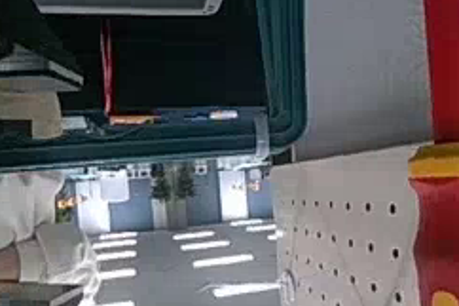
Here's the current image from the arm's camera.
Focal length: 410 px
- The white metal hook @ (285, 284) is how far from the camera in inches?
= 18.3
